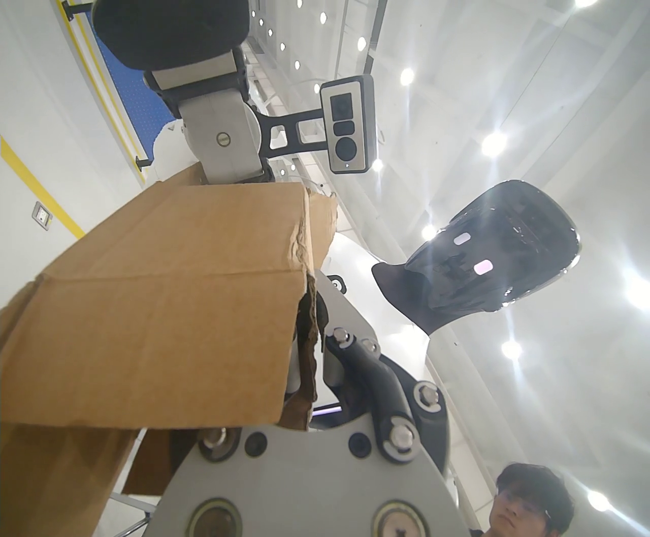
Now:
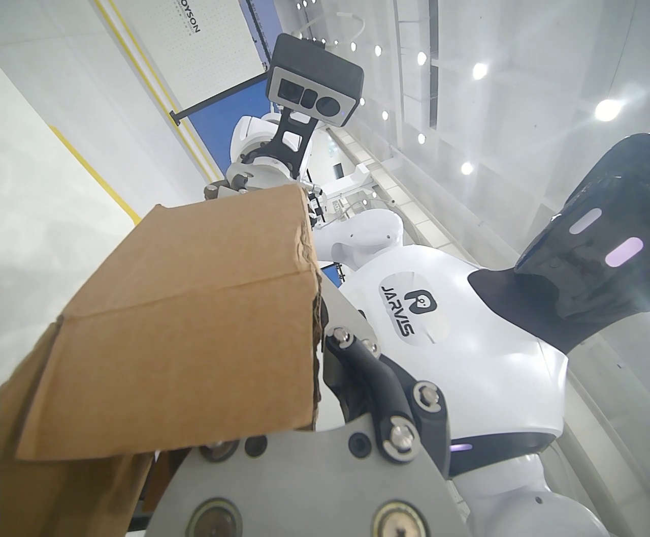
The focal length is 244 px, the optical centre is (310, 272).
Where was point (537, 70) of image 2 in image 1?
[450, 94]
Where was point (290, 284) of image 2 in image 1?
moved
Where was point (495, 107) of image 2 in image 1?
[410, 115]
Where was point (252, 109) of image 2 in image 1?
hidden
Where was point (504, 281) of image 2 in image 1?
[395, 274]
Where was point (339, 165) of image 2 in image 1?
hidden
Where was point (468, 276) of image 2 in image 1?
[372, 267]
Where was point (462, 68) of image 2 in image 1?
[393, 68]
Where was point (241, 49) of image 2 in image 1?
out of view
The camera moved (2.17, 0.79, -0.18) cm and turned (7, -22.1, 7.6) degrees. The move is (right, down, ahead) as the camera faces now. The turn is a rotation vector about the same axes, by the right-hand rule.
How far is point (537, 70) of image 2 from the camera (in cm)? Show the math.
Match in image 1: (450, 94)
Lens distortion: too large to triangulate
Estimated depth ≈ 317.6 cm
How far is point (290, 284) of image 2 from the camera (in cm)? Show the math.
Match in image 1: it moved, so can't triangulate
Estimated depth ≈ 8.0 cm
